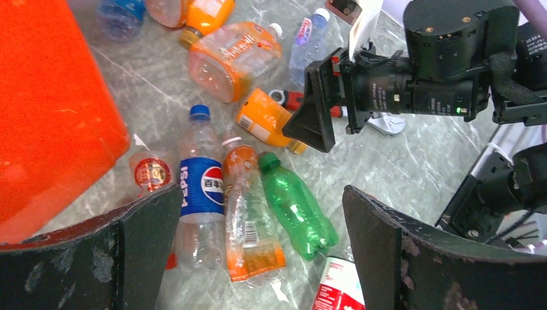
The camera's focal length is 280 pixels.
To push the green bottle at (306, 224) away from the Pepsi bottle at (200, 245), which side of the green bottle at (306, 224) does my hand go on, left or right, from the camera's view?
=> Left
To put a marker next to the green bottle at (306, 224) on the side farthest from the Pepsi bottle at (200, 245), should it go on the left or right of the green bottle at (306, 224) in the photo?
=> Right
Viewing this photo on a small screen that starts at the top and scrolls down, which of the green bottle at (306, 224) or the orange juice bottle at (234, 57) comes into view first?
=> The orange juice bottle
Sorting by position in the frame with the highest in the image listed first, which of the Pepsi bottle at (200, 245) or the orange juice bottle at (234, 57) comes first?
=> The orange juice bottle
